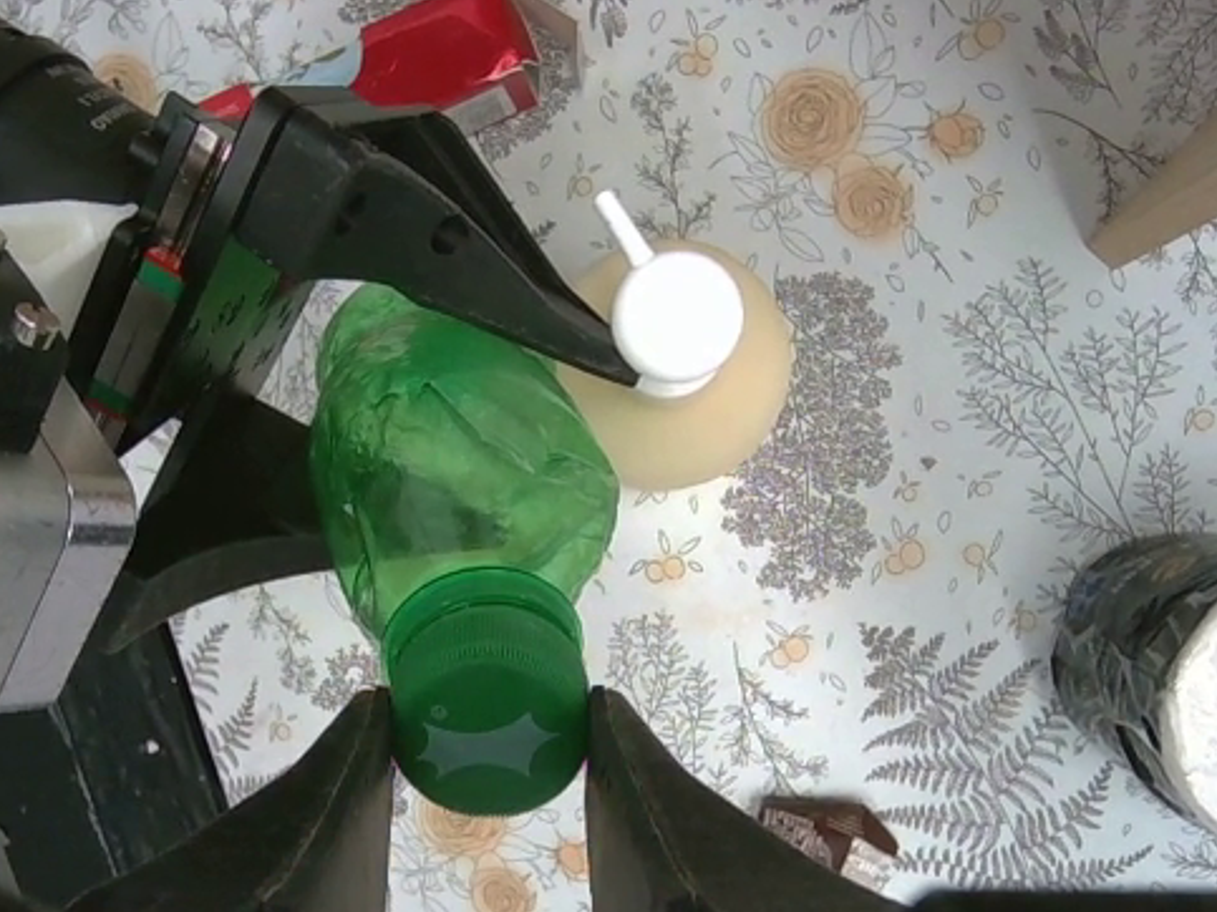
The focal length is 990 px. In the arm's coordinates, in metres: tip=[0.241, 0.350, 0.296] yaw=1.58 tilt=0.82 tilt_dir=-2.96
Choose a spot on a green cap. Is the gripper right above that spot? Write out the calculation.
Green cap: at (482, 648)
Spot straight below the gripper: (493, 712)
Offset right in the image ≈ 0.000 m
Offset up in the image ≈ 0.011 m
Image right, in the arm's axes = (cos(yaw), sin(yaw)) = (cos(1.58), sin(1.58)) = (-0.009, 1.000)
Image up, in the arm's axes = (-sin(yaw), cos(yaw)) = (-1.000, -0.009)
Move = offset right · image right + offset up · image up = 0.000 · (-0.009, 1.000) + 0.011 · (-1.000, -0.009) = (-0.011, 0.000) m
New position = tip + move = (0.241, 0.350) + (-0.011, 0.000) = (0.230, 0.350) m
Distance to move = √((-0.011)² + 0.000²) = 0.011 m
Lined up (within 0.02 m)? 0.011 < 0.02, so yes
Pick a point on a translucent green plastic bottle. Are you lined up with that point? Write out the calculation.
Translucent green plastic bottle: at (464, 479)
Spot straight below the gripper: (493, 712)
Offset right in the image ≈ -0.011 m
Offset up in the image ≈ 0.036 m
Image right, in the arm's axes = (cos(yaw), sin(yaw)) = (cos(1.58), sin(1.58)) = (-0.009, 1.000)
Image up, in the arm's axes = (-sin(yaw), cos(yaw)) = (-1.000, -0.009)
Move = offset right · image right + offset up · image up = -0.011 · (-0.009, 1.000) + 0.036 · (-1.000, -0.009) = (-0.036, -0.011) m
New position = tip + move = (0.241, 0.350) + (-0.036, -0.011) = (0.205, 0.339) m
Distance to move = √((-0.036)² + (-0.011)²) = 0.038 m
Lined up (within 0.02 m)? 0.038 ≥ 0.02, so no
